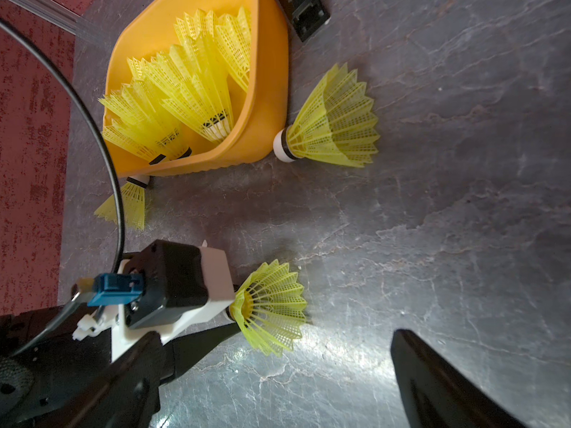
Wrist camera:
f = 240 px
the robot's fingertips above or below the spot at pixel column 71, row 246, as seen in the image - below
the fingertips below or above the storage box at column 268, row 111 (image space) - below
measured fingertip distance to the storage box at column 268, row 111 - 15.1 centimetres
